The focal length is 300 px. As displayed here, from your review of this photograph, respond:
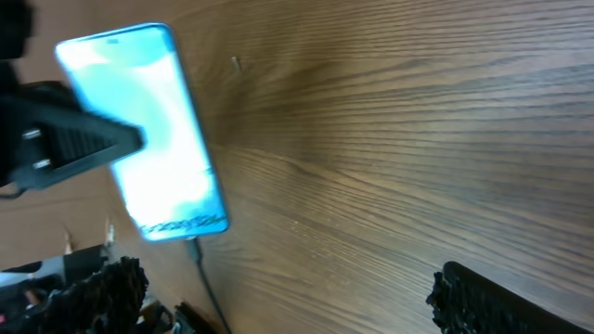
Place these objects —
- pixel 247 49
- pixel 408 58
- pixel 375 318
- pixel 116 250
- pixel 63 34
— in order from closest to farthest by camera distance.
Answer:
pixel 408 58, pixel 375 318, pixel 247 49, pixel 63 34, pixel 116 250

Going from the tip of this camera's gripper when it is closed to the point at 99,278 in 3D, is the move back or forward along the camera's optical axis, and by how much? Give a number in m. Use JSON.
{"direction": "back", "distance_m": 0.020}

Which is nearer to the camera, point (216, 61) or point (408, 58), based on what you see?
point (408, 58)

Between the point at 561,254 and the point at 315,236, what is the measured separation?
0.237 metres

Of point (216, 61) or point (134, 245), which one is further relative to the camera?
point (134, 245)

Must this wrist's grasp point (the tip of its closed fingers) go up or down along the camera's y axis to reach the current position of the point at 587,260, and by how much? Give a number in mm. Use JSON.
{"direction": "down", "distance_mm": 34}

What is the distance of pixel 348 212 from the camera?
0.346m

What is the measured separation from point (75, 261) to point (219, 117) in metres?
3.631

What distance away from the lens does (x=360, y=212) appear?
1.101ft

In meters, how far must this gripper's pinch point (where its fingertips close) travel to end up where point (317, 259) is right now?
0.305

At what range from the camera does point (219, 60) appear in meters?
0.463

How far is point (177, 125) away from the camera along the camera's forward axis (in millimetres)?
209

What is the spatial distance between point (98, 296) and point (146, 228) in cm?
19.0

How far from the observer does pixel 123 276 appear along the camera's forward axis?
3.25 inches

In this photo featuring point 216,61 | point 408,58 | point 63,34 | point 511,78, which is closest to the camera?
point 511,78

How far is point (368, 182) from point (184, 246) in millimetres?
448

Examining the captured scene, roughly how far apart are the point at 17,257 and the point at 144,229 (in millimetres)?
770

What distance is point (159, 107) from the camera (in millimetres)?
204

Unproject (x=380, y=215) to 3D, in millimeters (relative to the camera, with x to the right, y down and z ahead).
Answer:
(91, 53, 321)

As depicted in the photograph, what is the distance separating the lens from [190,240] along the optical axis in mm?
595

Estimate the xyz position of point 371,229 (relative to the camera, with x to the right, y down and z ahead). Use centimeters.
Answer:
(8.5, 7.0, 32.9)

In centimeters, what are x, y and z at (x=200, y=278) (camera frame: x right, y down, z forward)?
(-18.6, 22.4, 59.2)

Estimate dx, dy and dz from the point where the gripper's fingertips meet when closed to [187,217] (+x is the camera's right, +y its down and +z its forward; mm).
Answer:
(-86, 7, 146)

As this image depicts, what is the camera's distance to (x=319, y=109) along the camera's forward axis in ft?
1.160

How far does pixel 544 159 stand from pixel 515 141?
0.074ft

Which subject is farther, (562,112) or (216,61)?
(216,61)

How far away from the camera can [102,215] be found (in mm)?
898
